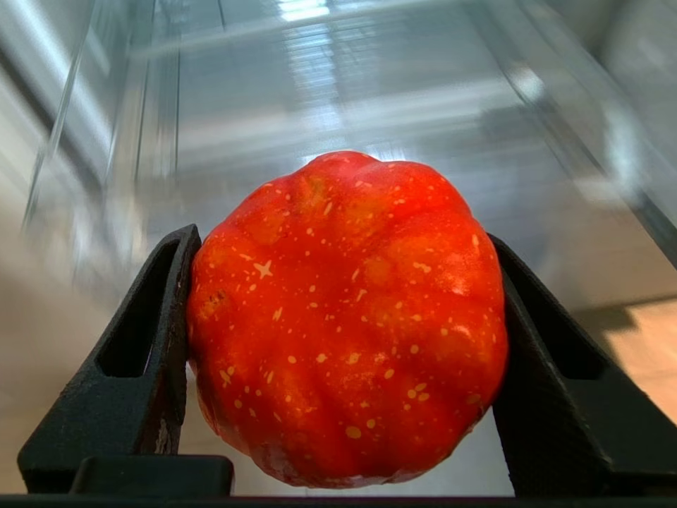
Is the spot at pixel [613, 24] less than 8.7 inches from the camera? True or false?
false
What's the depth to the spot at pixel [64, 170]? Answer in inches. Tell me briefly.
13.0 inches, roughly.
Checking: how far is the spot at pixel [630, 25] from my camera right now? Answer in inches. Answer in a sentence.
The depth is 15.0 inches.
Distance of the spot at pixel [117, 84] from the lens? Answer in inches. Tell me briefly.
Roughly 17.4 inches from the viewpoint.
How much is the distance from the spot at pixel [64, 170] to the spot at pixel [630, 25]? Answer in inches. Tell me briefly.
Best guess: 17.8 inches.
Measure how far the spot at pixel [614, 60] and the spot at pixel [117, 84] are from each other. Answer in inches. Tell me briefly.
17.9 inches or so.
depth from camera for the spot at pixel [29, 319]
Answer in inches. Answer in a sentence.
It's 30.6 inches away.
